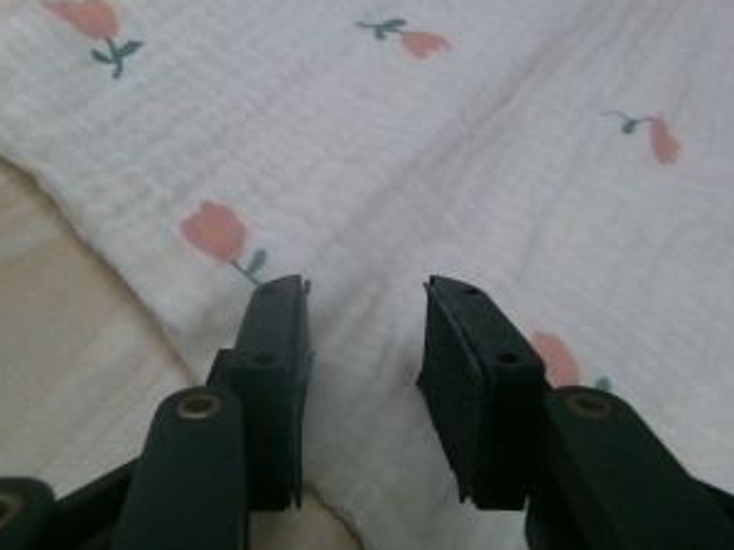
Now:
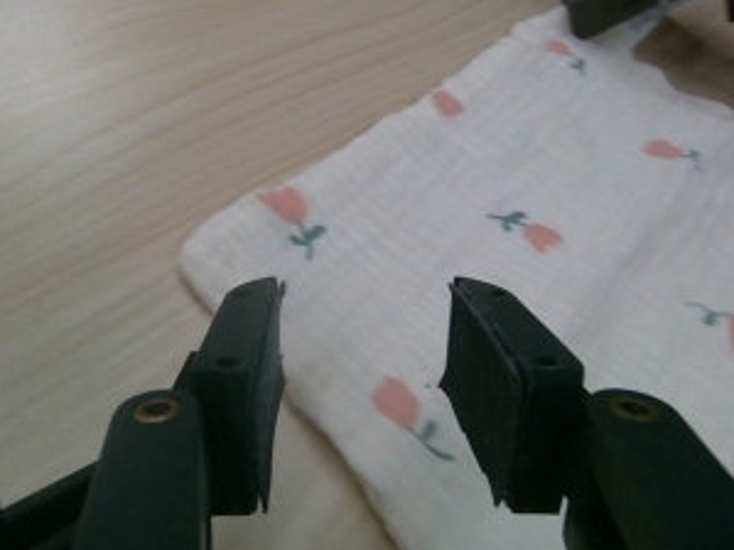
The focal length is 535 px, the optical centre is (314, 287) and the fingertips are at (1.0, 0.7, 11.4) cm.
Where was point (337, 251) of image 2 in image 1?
[155, 67]
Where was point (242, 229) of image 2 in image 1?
[21, 41]
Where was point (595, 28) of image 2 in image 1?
out of view
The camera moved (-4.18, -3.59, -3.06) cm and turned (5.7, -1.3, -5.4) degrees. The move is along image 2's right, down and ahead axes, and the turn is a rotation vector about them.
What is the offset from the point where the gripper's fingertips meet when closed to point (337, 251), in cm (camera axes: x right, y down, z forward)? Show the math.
Match in image 1: (155, 67)
Lens distortion: small
Corrected for the turn = (155, 67) rotated by (-5.7, 1.3, 5.4) degrees = (192, 115)
Shift in x = 192 - 337 = -145 px
Pixels from centre = 192 - 314 = -122 px
Depth = (focal length · move right - pixels from centre · move ahead) / shift = (535 · (-4.18) - (-122) · (-3.06)) / (-145) = (-2236.3 - 373.32) / (-145) = -2609.62 / (-145) = 18.0 cm
Right of the camera = (x - centre x) · depth / focal length = (337 - 314) · 18.0 / 535 = 0.8 cm
Down from the camera = (y - centre y) · depth / focal length = (251 - 287) · 18.0 / 535 = -1.2 cm
From the fingertips = (right, down, depth) - fingertips = (0.8, -1.2, 18.0) - (1.0, 0.7, 11.4) = (-0.2, -1.9, 6.6) cm
Between the fingers? no
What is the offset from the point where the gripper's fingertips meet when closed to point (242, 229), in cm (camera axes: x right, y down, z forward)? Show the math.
Match in image 1: (21, 41)
Lens distortion: small
Corrected for the turn = (21, 41) rotated by (-5.7, 1.3, 5.4) degrees = (69, 81)
Shift in x = 69 - 242 = -173 px
Pixels from centre = 69 - 314 = -245 px
Depth = (focal length · move right - pixels from centre · move ahead) / shift = (535 · (-4.18) - (-245) · (-3.06)) / (-173) = (-2236.3 - 749.7) / (-173) = -2986 / (-173) = 17.3 cm
Right of the camera = (x - centre x) · depth / focal length = (242 - 314) · 17.3 / 535 = -2.3 cm
Down from the camera = (y - centre y) · depth / focal length = (229 - 287) · 17.3 / 535 = -1.9 cm
From the fingertips = (right, down, depth) - fingertips = (-2.3, -1.9, 17.3) - (1.0, 0.7, 11.4) = (-3.3, -2.6, 5.9) cm
Between the fingers? no
